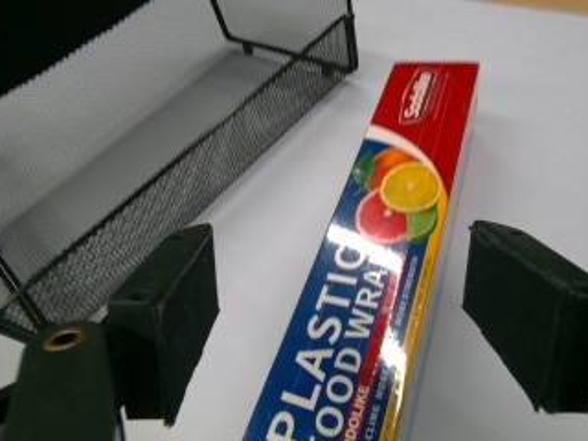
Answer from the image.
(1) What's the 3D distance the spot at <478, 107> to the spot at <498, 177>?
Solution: 6.8 cm.
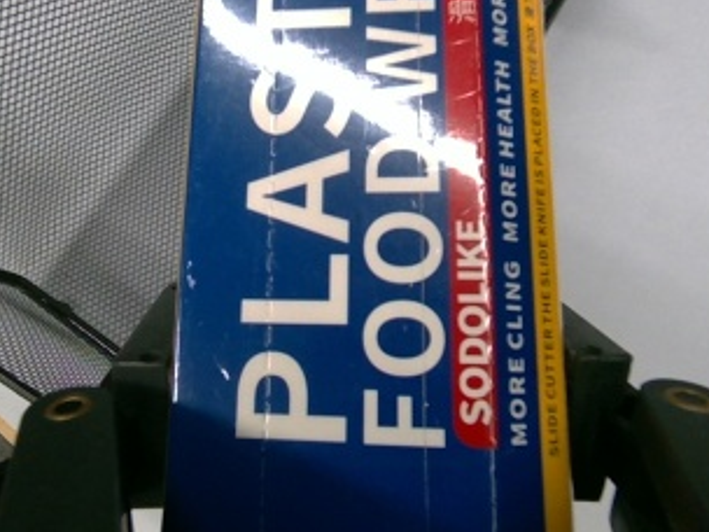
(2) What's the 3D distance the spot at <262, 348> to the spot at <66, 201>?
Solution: 25.5 cm.
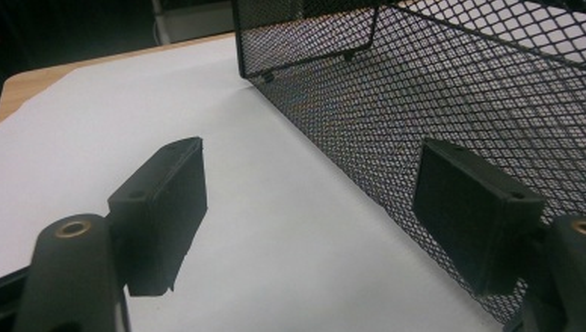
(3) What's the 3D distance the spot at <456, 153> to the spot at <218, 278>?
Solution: 13.4 cm.
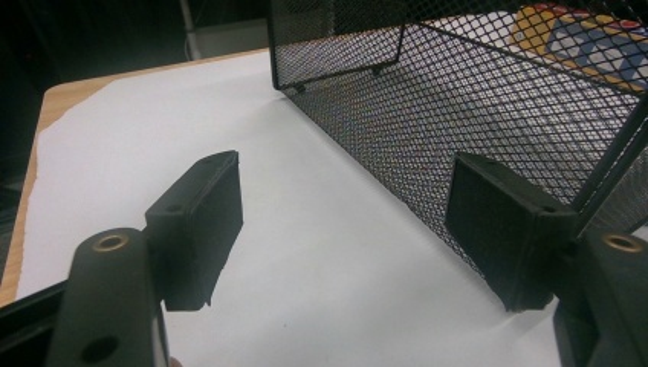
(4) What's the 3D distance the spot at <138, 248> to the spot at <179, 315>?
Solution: 12.1 cm.
